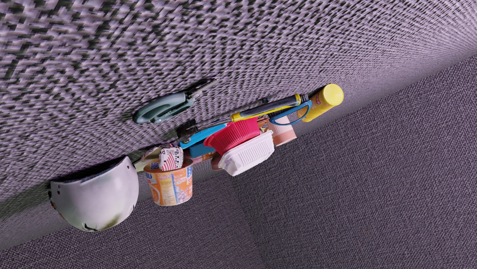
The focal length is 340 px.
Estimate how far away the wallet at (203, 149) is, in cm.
111.7
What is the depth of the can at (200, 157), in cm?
121.7
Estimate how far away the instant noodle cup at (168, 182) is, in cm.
105.4
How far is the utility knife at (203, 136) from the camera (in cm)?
93.3
